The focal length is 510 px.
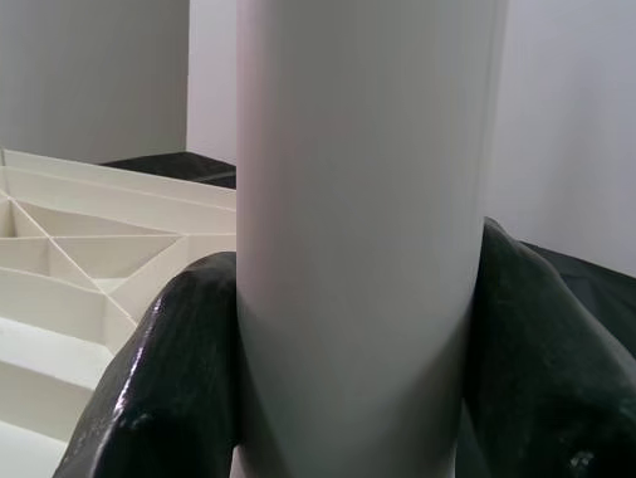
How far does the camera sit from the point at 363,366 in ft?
0.221

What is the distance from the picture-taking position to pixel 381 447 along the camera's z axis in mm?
72

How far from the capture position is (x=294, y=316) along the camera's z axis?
67 mm

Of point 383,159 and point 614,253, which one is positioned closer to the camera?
point 383,159

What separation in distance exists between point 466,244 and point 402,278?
0.035ft

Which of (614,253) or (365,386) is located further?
(614,253)

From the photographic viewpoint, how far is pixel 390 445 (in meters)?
0.073

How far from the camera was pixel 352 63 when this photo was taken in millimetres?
59

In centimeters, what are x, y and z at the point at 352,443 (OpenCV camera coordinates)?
(0.5, 2.8, 7.1)

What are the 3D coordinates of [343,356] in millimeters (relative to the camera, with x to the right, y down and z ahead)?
(3, 15, 67)

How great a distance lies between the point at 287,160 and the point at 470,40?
0.087 ft

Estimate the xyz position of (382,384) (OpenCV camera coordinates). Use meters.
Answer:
(0.008, 0.019, 0.068)

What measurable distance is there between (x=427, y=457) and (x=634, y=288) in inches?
21.86

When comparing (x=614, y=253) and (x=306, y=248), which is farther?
(x=614, y=253)

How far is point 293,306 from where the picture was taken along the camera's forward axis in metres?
0.067

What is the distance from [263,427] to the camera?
74 mm

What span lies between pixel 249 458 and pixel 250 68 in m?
0.057

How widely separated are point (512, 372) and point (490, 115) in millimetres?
33

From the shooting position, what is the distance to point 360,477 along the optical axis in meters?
0.074

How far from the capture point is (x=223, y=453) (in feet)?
0.216
